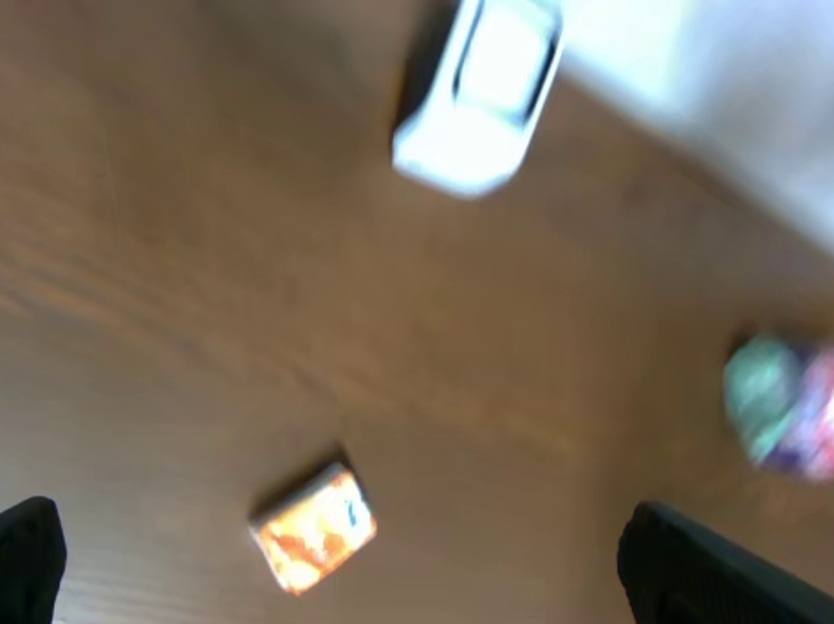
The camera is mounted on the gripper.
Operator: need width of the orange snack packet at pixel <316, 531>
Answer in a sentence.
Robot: To fit around the orange snack packet at pixel <316, 531>, the fingers should spread 7.6 cm.
